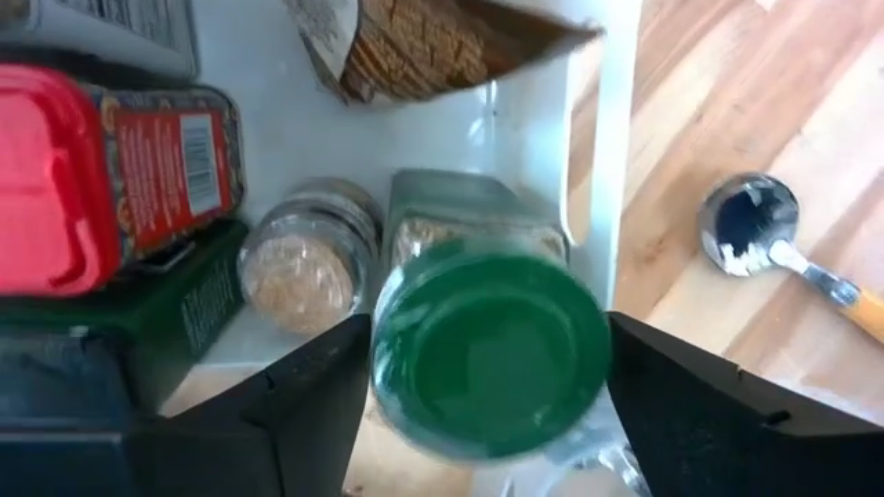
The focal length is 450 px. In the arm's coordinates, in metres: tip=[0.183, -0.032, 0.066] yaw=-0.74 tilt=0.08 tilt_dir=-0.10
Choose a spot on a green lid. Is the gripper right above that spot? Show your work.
Green lid: pixel (492, 358)
Spot straight below the gripper: (487, 330)
Gap right in the image ≈ -0.003 m
Gap up in the image ≈ 0.008 m (measured in the arm's xy plane; from this camera angle, the point appears below the landing spot)
Image right, in the arm's axes = (cos(yaw), sin(yaw)) = (cos(-0.74), sin(-0.74)) = (0.738, -0.674)
Image up, in the arm's axes = (-sin(yaw), cos(yaw)) = (0.674, 0.738)
Move = gap right * image right + gap up * image up = -0.003 * (0.738, -0.674) + 0.008 * (0.674, 0.738) = (0.003, 0.008) m
New position = tip + move = (0.183, -0.032) + (0.003, 0.008) = (0.186, -0.024) m
Distance to move = sqrt(0.003^2 + 0.008^2) = 0.009 m
Lined up (within 0.02 m)? 0.009 < 0.02, so yes
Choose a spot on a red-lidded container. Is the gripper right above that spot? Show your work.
Red-lidded container: pixel (120, 159)
Spot straight below the gripper: (487, 330)
Gap right in the image ≈ -0.084 m
Gap up in the image ≈ 0.042 m
Image right, in the arm's axes = (cos(yaw), sin(yaw)) = (cos(-0.74), sin(-0.74)) = (0.738, -0.674)
Image up, in the arm's axes = (-sin(yaw), cos(yaw)) = (0.674, 0.738)
Move = gap right * image right + gap up * image up = -0.084 * (0.738, -0.674) + 0.042 * (0.674, 0.738) = (-0.034, 0.088) m
New position = tip + move = (0.183, -0.032) + (-0.034, 0.088) = (0.149, 0.056) m
Distance to move = sqrt((-0.034)^2 + 0.088^2) = 0.094 m
Lined up (within 0.02 m)? 0.094 >= 0.02, so no
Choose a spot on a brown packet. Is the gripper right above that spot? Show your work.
Brown packet: pixel (401, 50)
Spot straight below the gripper: (487, 330)
Gap right in the image ≈ -0.019 m
Gap up in the image ≈ 0.064 m
Image right, in the arm's axes = (cos(yaw), sin(yaw)) = (cos(-0.74), sin(-0.74)) = (0.738, -0.674)
Image up, in the arm's axes = (-sin(yaw), cos(yaw)) = (0.674, 0.738)
Move = gap right * image right + gap up * image up = -0.019 * (0.738, -0.674) + 0.064 * (0.674, 0.738) = (0.029, 0.060) m
New position = tip + move = (0.183, -0.032) + (0.029, 0.060) = (0.212, 0.028) m
Distance to move = sqrt(0.029^2 + 0.060^2) = 0.067 m
Lined up (within 0.02 m)? 0.067 >= 0.02, so no
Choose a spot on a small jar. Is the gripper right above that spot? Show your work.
Small jar: pixel (311, 249)
Spot straight below the gripper: (487, 330)
Gap right in the image ≈ -0.046 m
Gap up in the image ≈ 0.016 m
Image right, in the arm's axes = (cos(yaw), sin(yaw)) = (cos(-0.74), sin(-0.74)) = (0.738, -0.674)
Image up, in the arm's axes = (-sin(yaw), cos(yaw)) = (0.674, 0.738)
Move = gap right * image right + gap up * image up = -0.046 * (0.738, -0.674) + 0.016 * (0.674, 0.738) = (-0.023, 0.043) m
New position = tip + move = (0.183, -0.032) + (-0.023, 0.043) = (0.160, 0.011) m
Distance to move = sqrt((-0.023)^2 + 0.043^2) = 0.049 m
Lined up (within 0.02 m)? 0.049 >= 0.02, so no
